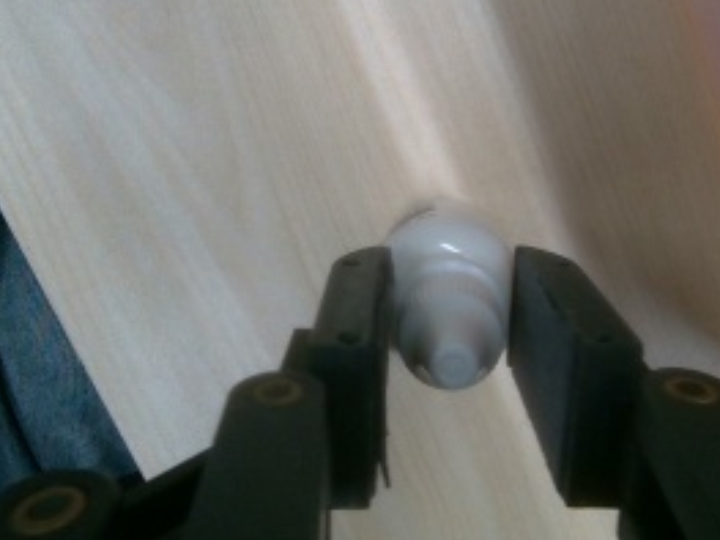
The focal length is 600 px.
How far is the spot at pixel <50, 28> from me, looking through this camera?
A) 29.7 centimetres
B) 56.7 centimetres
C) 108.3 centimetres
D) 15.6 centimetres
D) 15.6 centimetres
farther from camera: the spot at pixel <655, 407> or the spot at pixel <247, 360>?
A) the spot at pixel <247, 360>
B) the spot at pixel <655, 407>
A) the spot at pixel <247, 360>
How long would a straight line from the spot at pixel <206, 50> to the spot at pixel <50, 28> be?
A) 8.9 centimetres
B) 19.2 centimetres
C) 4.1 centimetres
C) 4.1 centimetres
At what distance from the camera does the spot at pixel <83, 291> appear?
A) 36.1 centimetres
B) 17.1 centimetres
B) 17.1 centimetres
